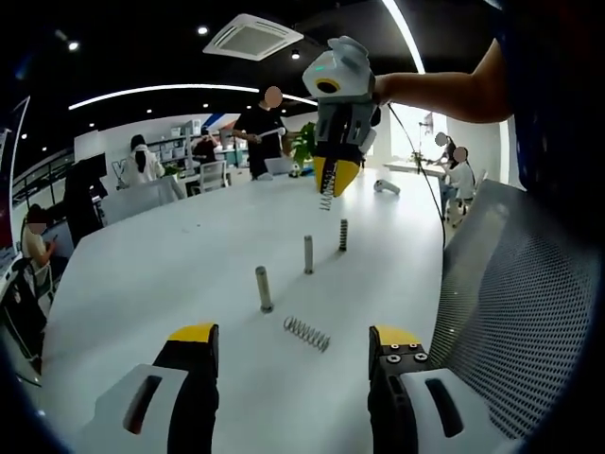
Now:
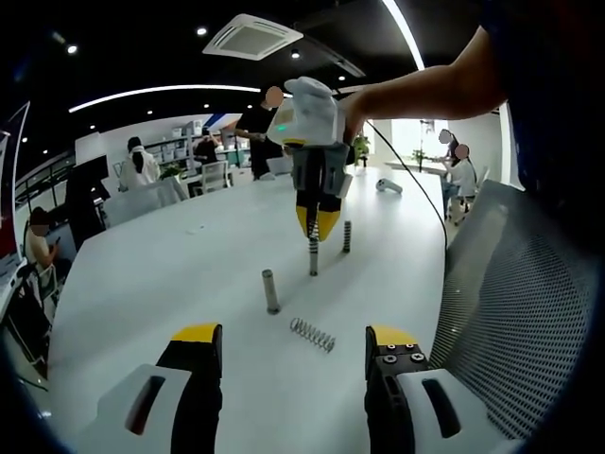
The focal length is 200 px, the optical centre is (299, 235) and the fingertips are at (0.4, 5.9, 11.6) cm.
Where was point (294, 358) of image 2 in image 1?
[289, 357]
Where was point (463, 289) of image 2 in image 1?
[461, 290]
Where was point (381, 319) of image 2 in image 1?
[380, 318]
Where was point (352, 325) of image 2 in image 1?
[348, 324]
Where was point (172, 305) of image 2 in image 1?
[167, 303]
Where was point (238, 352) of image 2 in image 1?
[232, 352]
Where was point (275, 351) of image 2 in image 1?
[270, 350]
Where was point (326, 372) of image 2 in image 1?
[322, 372]
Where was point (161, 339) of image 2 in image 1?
[156, 337]
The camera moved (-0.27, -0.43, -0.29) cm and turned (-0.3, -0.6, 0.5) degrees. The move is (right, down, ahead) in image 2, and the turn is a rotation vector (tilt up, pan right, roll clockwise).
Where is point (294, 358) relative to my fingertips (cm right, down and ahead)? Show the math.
In image 1: (289, 357)
Lens distortion: too large to triangulate
Depth ≈ 17.2 cm
Right of the camera ≈ -0.5 cm
Down from the camera ≈ 12.1 cm
Offset = (right, down, depth) - fingertips = (-0.5, 12.1, 17.2) - (0.4, 5.9, 11.6) = (-0.9, 6.2, 5.6) cm
Would closing now pinch that exact spot? no
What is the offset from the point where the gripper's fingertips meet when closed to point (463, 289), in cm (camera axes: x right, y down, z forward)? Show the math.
In image 1: (461, 290)
Lens distortion: too large to triangulate
Depth ≈ 20.3 cm
Right of the camera ≈ 23.0 cm
Down from the camera ≈ 7.6 cm
Offset = (right, down, depth) - fingertips = (23.0, 7.6, 20.3) - (0.4, 5.9, 11.6) = (22.6, 1.7, 8.7) cm
Would closing now pinch that exact spot? no
